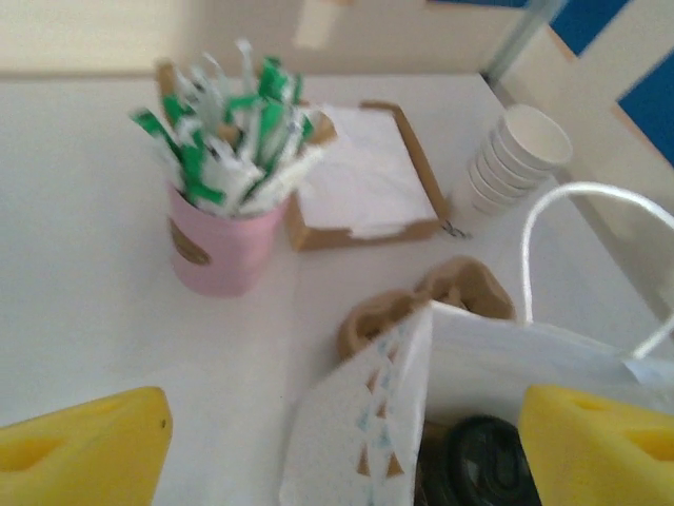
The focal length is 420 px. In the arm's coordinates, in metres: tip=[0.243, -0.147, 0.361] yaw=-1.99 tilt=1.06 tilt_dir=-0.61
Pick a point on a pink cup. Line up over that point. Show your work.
Pink cup: at (221, 255)
Spot straight below the gripper: (224, 493)
Error right in the picture ≈ -0.036 m
Error up in the picture ≈ 0.181 m
Picture right, in the arm's axes = (cos(yaw), sin(yaw)) = (cos(-1.99), sin(-1.99)) = (-0.407, -0.913)
Picture up, in the arm's axes = (-sin(yaw), cos(yaw)) = (0.913, -0.407)
Move = error right · picture right + error up · picture up = -0.036 · (-0.407, -0.913) + 0.181 · (0.913, -0.407) = (0.180, -0.041) m
New position = tip + move = (0.243, -0.147) + (0.180, -0.041) = (0.423, -0.188) m
Length of the move = √(0.180² + (-0.041)²) = 0.185 m
Already lined up (within 0.02 m)? 0.185 ≥ 0.02, so no
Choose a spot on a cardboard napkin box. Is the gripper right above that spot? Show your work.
Cardboard napkin box: at (305, 237)
Spot straight below the gripper: (224, 493)
Error right in the picture ≈ 0.054 m
Error up in the picture ≈ 0.260 m
Picture right, in the arm's axes = (cos(yaw), sin(yaw)) = (cos(-1.99), sin(-1.99)) = (-0.407, -0.913)
Picture up, in the arm's axes = (-sin(yaw), cos(yaw)) = (0.913, -0.407)
Move = error right · picture right + error up · picture up = 0.054 · (-0.407, -0.913) + 0.260 · (0.913, -0.407) = (0.215, -0.155) m
New position = tip + move = (0.243, -0.147) + (0.215, -0.155) = (0.458, -0.302) m
Length of the move = √(0.215² + (-0.155)²) = 0.265 m
Lined up (within 0.02 m)? 0.265 ≥ 0.02, so no
